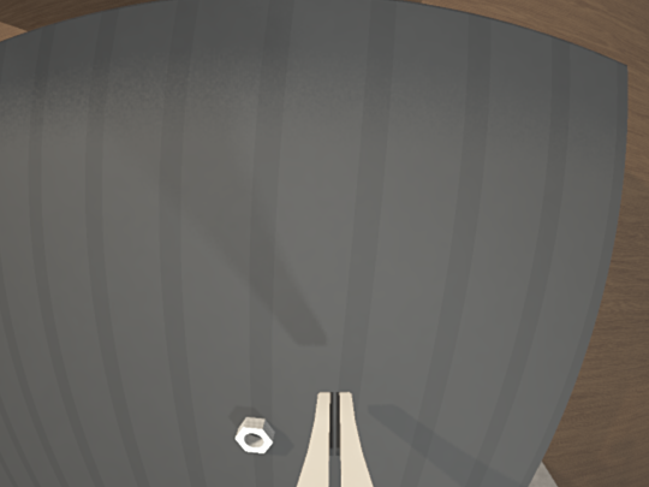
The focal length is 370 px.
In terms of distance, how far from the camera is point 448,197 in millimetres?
141

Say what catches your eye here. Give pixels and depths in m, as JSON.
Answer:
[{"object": "nut", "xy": [251, 440], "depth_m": 0.164}]

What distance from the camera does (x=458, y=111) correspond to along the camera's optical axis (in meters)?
0.134

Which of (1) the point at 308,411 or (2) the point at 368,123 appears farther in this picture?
(1) the point at 308,411

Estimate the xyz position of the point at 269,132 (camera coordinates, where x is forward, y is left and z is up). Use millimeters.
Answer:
(138, 21, 43)

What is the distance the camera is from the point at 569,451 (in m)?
1.215

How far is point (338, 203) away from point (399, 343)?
6.6 centimetres

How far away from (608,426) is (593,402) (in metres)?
0.248

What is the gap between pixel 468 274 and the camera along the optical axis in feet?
0.484

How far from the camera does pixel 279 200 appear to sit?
0.144 metres

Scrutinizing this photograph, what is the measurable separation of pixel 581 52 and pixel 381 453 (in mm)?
221

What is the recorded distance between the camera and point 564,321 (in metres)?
0.151

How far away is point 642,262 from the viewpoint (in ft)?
3.387

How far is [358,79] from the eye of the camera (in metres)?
0.133

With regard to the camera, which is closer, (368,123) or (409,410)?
(368,123)

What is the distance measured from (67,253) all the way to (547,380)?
251 millimetres

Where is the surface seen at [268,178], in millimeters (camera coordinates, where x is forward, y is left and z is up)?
(142, 22, 25)
